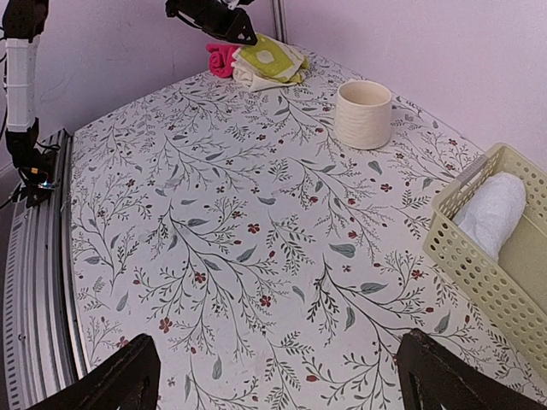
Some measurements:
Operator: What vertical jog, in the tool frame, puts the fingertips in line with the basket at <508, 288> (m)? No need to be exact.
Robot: down: 0.08 m
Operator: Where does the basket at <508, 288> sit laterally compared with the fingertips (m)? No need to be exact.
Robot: right: 0.23 m
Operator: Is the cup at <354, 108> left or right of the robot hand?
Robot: right
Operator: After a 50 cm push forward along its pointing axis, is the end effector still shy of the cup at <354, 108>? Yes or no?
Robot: no
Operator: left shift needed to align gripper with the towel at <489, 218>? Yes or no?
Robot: no
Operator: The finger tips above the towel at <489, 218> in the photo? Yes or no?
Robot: no
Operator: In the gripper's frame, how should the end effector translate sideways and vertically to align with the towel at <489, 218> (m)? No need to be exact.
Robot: right: 0.25 m and down: 0.05 m
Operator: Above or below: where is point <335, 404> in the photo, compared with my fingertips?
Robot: below
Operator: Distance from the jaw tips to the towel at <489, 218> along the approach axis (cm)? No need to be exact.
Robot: 18 cm
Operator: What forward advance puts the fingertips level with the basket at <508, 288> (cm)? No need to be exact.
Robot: 10 cm
